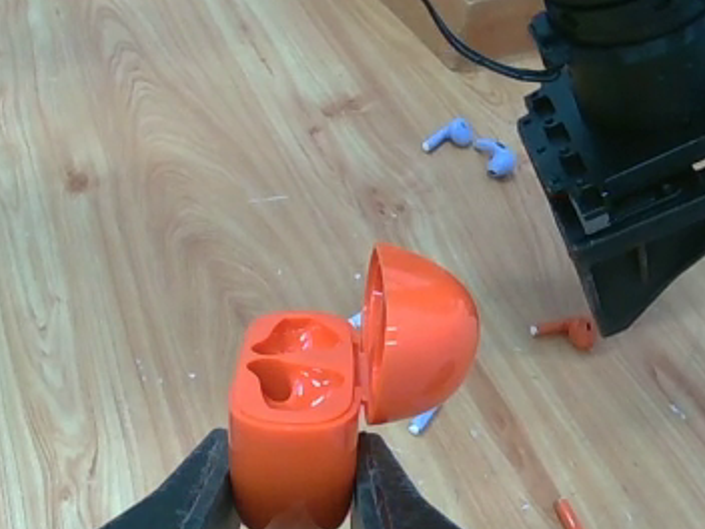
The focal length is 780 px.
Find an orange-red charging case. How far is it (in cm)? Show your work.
Pixel: (311, 369)
Edge pixels: (234, 497), (433, 264)
Size in pixels = √((433 − 234)² + (497 − 264)²) = 306 px
Real size ≈ 4.8 cm
Distance from the camera = focal length × real size / size in pixels = 780 × 4.8 / 306 = 12.2 cm
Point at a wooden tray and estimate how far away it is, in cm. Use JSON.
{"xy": [485, 3], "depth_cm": 48.6}
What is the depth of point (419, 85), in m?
0.506
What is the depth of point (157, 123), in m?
0.460
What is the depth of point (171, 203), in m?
0.421
